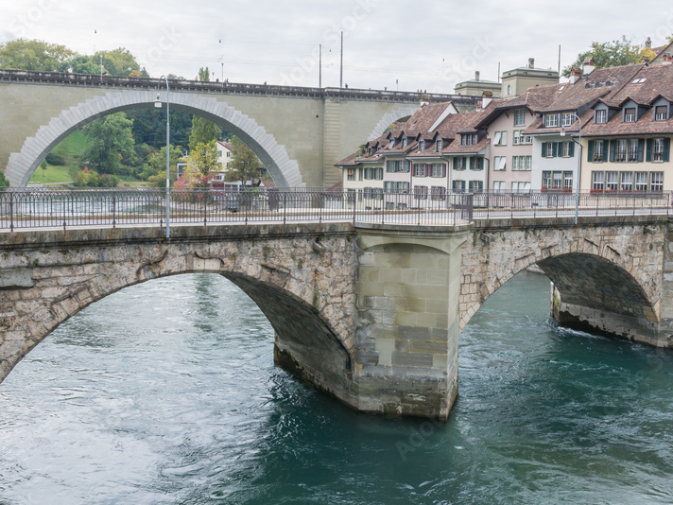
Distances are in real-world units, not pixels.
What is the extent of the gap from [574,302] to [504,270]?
1059 cm

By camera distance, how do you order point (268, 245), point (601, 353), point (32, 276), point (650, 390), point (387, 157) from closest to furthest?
point (32, 276) → point (268, 245) → point (650, 390) → point (601, 353) → point (387, 157)

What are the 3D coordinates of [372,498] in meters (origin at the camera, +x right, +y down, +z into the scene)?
(0.88, 5.86, 16.67)

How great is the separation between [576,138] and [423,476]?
28.2 m

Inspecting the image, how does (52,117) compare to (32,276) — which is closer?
(32,276)

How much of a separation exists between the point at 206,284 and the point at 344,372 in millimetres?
23886

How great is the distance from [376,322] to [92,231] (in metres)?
8.48

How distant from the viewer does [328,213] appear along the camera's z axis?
71.9 feet

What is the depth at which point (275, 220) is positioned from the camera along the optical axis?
19.7 meters

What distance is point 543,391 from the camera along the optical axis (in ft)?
79.1

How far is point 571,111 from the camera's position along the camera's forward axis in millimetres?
42065

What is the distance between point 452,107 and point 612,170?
64.3 feet

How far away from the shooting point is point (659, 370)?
26363mm

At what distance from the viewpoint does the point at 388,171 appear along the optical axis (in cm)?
5671

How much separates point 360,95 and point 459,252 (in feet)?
124

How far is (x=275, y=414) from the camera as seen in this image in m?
21.6

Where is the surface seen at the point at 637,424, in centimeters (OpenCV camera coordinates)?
(929, 530, 2111)

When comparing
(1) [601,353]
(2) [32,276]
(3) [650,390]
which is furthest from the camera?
(1) [601,353]

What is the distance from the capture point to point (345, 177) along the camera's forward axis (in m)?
58.9

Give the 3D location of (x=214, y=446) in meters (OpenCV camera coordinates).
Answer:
(-3.34, 5.32, 19.41)

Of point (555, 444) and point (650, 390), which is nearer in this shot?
point (555, 444)

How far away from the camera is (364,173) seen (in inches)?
2291

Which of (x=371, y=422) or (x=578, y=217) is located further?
(x=578, y=217)
